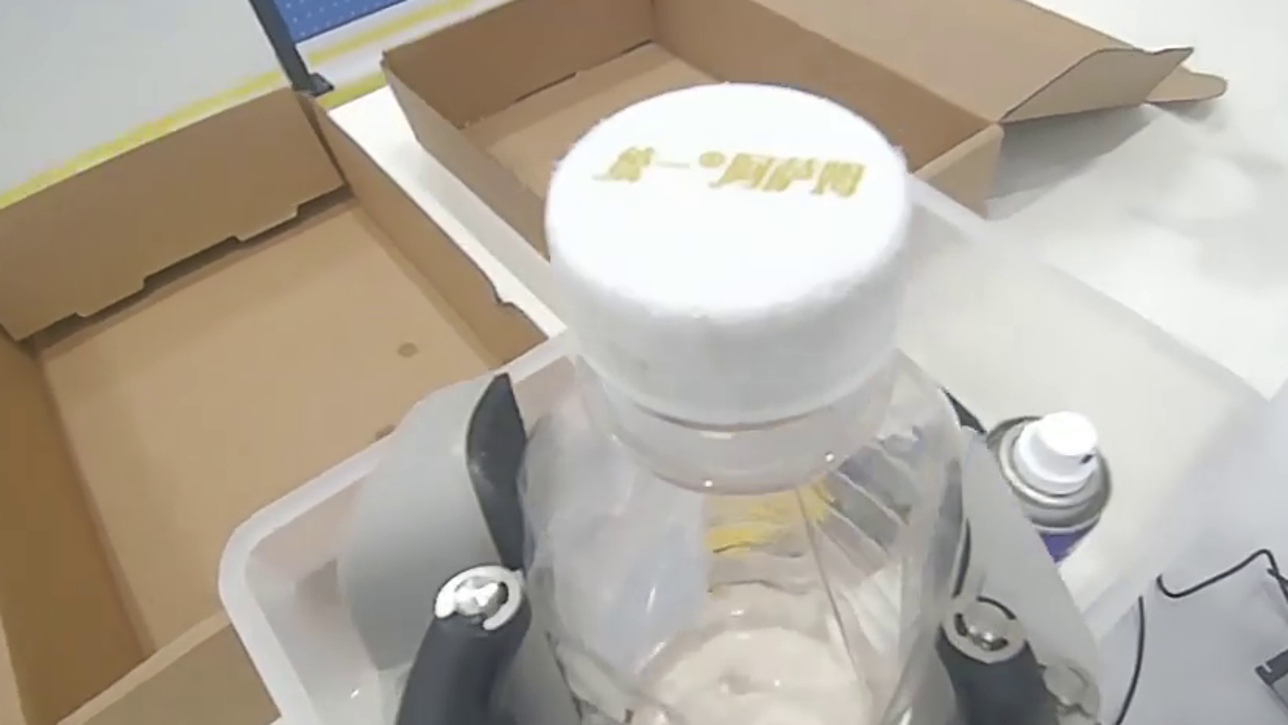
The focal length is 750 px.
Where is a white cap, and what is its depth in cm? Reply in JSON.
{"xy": [725, 231], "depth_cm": 7.4}
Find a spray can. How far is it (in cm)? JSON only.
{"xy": [1051, 459], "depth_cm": 21.8}
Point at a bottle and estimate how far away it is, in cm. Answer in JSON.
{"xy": [711, 317], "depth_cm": 7.0}
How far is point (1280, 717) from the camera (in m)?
0.94
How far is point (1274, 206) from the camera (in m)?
0.45
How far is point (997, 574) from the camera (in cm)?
10.4
